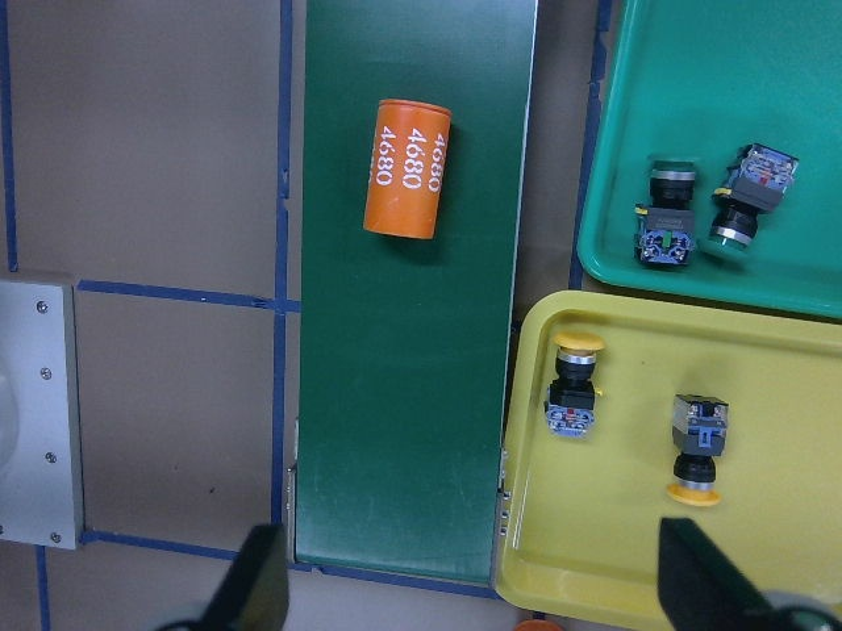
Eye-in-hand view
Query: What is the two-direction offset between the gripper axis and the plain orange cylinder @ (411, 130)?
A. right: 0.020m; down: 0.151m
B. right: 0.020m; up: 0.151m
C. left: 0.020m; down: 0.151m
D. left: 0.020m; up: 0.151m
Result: D.
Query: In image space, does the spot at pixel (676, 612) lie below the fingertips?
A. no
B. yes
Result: B.
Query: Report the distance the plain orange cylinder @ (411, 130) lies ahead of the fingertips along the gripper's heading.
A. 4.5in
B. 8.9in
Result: B.
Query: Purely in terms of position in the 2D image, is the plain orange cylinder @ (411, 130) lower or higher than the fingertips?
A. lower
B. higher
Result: B.
